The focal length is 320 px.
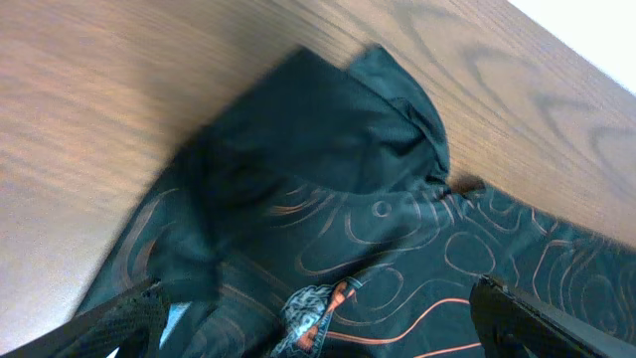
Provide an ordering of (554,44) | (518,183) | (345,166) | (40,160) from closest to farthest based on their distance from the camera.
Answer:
(40,160) → (345,166) → (518,183) → (554,44)

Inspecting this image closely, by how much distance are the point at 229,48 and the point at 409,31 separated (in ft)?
0.566

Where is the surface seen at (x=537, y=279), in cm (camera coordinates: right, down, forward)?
(22.6, 10.5, 33.4)

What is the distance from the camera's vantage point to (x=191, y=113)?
22.9cm

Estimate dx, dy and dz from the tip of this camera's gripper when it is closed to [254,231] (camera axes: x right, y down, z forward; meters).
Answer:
(-0.047, 0.004, 0.140)

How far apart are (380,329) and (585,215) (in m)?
0.294

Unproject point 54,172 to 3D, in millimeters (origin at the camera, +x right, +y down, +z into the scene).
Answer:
(-164, -4, 196)

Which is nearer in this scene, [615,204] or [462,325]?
[462,325]

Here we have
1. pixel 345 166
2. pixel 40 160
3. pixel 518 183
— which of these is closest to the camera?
pixel 40 160

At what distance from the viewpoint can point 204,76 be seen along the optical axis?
235 mm

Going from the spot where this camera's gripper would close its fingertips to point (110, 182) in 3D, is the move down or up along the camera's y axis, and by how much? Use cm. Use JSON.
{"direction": "up", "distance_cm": 3.2}

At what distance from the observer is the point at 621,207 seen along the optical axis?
399 mm

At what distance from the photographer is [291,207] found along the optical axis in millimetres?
247

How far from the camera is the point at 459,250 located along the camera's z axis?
30.1 cm

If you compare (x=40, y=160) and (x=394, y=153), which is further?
(x=394, y=153)

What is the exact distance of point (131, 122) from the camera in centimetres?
21.4

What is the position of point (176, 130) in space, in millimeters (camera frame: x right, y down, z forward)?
(-100, -34, 224)

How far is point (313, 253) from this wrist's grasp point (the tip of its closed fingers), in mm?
156

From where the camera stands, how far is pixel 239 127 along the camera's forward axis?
239 mm

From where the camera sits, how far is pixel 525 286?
32.7 centimetres

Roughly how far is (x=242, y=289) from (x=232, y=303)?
1.2 centimetres

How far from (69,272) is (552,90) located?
486 mm

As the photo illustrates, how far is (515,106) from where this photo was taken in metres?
0.349

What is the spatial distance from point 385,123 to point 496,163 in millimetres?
136

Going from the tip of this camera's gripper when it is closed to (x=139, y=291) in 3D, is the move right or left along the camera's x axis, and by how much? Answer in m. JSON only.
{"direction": "left", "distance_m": 0.046}

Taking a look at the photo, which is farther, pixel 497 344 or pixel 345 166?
pixel 345 166

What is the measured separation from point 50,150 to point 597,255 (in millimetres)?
532
